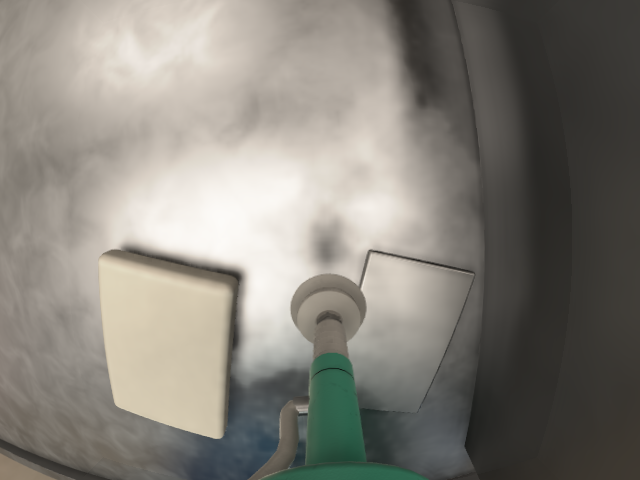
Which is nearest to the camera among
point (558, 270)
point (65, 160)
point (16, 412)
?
point (558, 270)

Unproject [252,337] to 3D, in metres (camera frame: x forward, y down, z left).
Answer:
(0.276, 0.088, 0.061)

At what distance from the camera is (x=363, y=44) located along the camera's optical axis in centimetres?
22.1

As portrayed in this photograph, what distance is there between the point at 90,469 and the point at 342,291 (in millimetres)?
563

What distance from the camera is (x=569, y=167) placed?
13.3cm

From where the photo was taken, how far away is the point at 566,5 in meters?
0.095

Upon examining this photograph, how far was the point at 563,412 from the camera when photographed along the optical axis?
0.463 feet

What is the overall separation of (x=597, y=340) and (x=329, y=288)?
0.504 ft

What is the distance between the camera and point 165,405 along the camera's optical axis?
0.263 metres

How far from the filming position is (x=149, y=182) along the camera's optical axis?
245 mm

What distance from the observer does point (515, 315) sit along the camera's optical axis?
0.687 ft

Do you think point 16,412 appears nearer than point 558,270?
No

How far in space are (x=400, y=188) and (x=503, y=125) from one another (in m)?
0.095

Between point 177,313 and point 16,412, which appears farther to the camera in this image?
point 16,412

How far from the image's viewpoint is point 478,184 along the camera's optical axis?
24.6 centimetres

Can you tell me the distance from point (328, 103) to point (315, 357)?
0.186 metres

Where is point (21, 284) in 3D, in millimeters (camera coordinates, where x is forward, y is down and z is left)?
(269, 54, 363)

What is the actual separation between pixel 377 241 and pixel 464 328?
0.124m

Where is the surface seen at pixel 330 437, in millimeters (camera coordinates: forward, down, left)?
(79, 56, -3)

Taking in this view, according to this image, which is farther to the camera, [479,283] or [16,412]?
[16,412]

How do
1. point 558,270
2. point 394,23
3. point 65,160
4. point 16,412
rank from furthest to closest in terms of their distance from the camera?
point 16,412 → point 65,160 → point 394,23 → point 558,270

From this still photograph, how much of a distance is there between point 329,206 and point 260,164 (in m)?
0.063

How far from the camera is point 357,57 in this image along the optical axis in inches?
8.81
